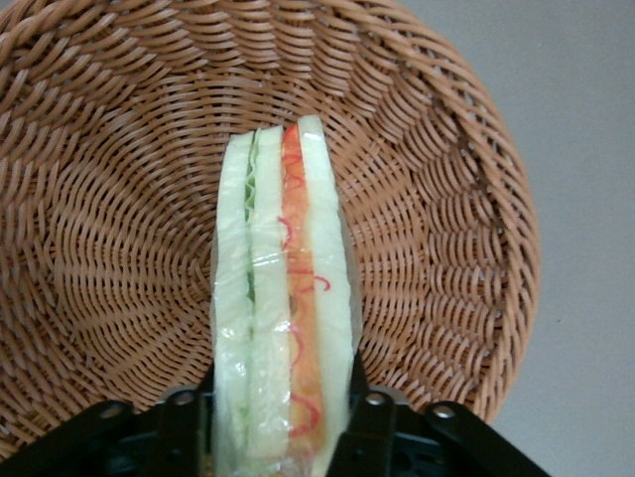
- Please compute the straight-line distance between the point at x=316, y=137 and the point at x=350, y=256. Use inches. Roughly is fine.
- About 2 in apart.
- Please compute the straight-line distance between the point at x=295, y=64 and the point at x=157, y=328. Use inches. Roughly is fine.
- About 7 in apart.
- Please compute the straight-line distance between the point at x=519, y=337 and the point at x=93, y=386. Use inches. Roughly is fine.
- About 9 in apart.
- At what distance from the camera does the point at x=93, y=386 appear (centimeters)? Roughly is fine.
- 23 cm.
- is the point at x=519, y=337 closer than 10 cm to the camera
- no
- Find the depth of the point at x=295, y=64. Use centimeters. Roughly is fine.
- Roughly 19 cm.
